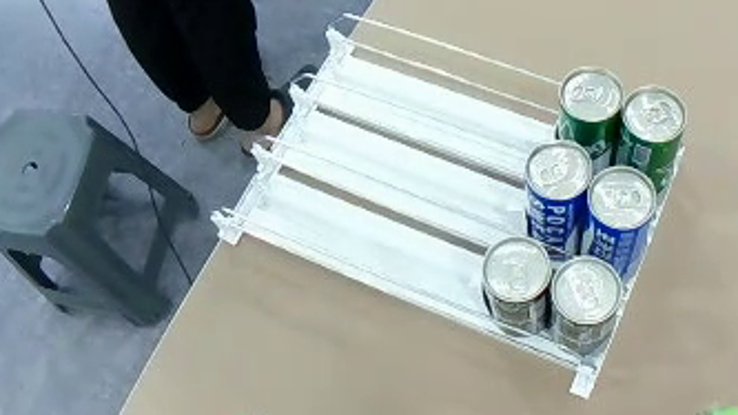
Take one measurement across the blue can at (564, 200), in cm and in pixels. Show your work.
True span: about 4.3 cm
Endpoints: (528, 200), (586, 200)
Span in the image = 586 - 528 = 58 px
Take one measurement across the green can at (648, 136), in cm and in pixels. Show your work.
True span: about 4.7 cm
Endpoints: (621, 133), (681, 141)
Span in the image = sqrt((681 - 621)^2 + (141 - 133)^2) = 61 px
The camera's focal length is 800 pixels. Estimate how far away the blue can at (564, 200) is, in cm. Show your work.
Distance = focal length * true span / span in the image = 800 * 4.3 / 58 = 59.3 cm
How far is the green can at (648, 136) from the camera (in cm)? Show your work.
Distance = focal length * true span / span in the image = 800 * 4.7 / 61 = 61.6 cm
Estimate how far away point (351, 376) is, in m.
0.683
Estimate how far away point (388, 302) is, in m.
0.711
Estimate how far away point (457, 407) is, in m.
0.666
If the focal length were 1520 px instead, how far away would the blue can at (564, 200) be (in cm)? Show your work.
Distance = focal length * true span / span in the image = 1520 * 4.3 / 58 = 112.7 cm
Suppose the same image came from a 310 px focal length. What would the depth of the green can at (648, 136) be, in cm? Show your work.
Distance = focal length * true span / span in the image = 310 * 4.7 / 61 = 23.9 cm
